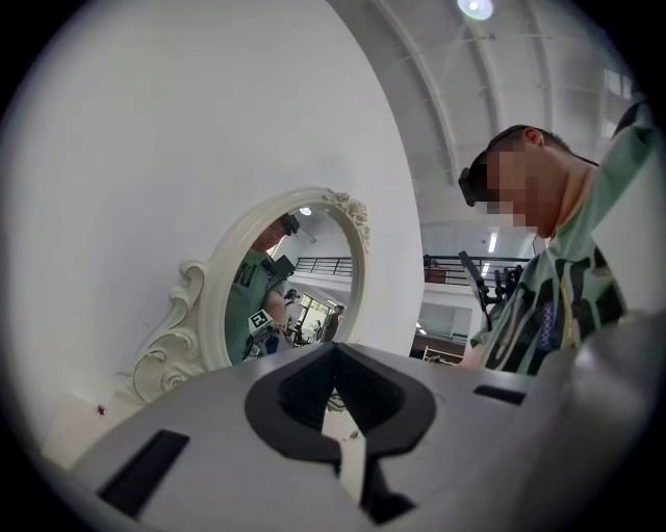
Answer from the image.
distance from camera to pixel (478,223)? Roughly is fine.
3.9 m

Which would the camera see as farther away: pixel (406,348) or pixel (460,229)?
Pixel (460,229)

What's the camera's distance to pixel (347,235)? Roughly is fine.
0.6 m

